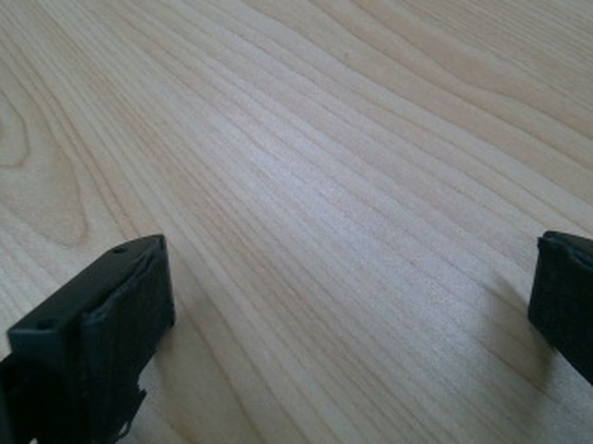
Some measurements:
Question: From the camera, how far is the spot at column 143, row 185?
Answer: about 11.8 cm

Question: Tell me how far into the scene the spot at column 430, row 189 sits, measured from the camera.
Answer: about 11.4 cm

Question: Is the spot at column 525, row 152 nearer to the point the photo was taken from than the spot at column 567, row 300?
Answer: no

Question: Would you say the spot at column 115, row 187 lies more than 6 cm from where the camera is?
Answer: yes

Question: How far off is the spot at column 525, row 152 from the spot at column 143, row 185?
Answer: about 11.5 cm

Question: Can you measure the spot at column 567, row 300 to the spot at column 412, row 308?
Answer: about 3.4 cm

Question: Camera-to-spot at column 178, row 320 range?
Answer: about 9.9 cm

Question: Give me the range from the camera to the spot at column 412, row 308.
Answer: about 9.9 cm

